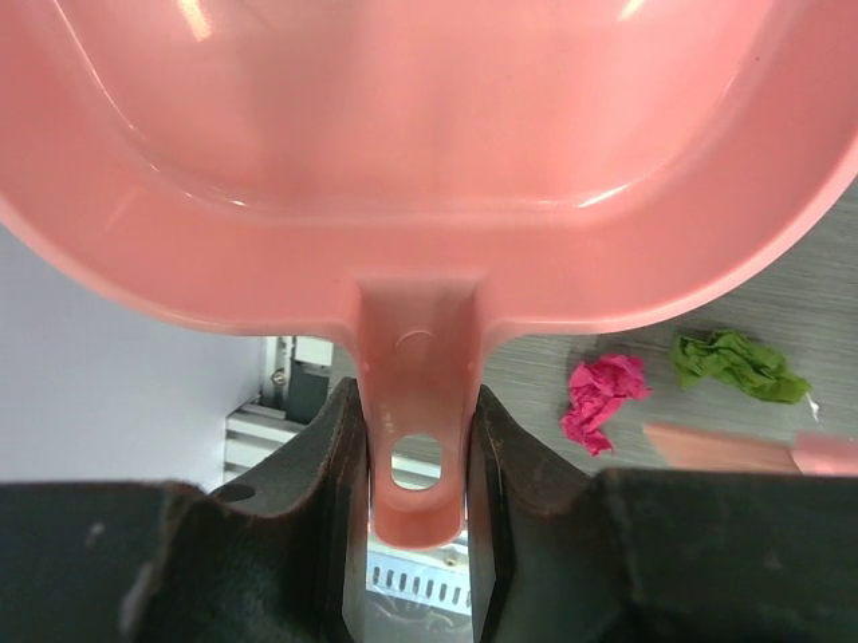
Suppose the green scrap at pixel 740,362 gets packed so it sits right over the handle at pixel 418,351. In the photo, does the green scrap at pixel 740,362 move right or left?
Left
If the green scrap at pixel 740,362 gets towed away from the middle of the image, which side goes last, left or right?
Left
Would a student be correct in claiming the camera is closer to the pink dustpan at pixel 418,184 than to the green scrap at pixel 740,362?
Yes
Would the green scrap at pixel 740,362 need a longer hook than the pink dustpan at pixel 418,184 to pull it in to the camera?
Yes
